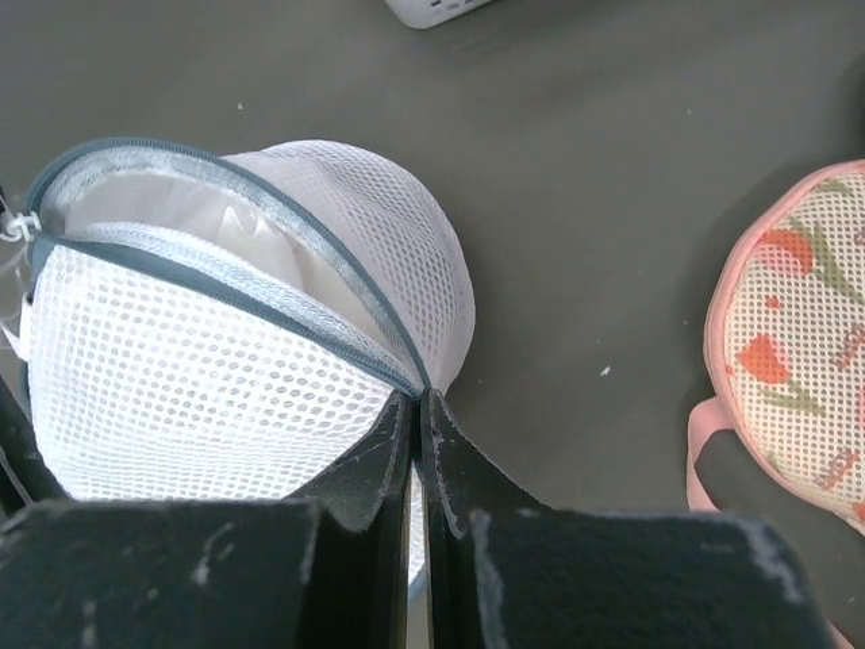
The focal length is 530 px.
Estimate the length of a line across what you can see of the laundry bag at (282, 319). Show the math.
Real span ≈ 17.7 cm
Endpoints: (20, 319), (473, 319)
Span in the image = 473 − 20 = 453 px
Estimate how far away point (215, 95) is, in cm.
33.8
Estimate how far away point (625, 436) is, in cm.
29.1
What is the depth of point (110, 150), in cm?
15.7
